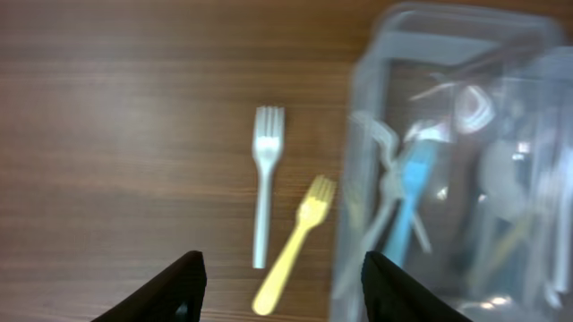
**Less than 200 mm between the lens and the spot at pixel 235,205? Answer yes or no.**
no

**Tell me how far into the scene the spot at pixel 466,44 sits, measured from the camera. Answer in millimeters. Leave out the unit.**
244

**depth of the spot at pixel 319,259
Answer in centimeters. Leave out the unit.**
30.7

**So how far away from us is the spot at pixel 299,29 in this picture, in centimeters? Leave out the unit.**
29.0

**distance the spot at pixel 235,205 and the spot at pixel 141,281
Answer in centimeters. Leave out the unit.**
12.6

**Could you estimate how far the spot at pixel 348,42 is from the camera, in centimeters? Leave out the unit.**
29.4

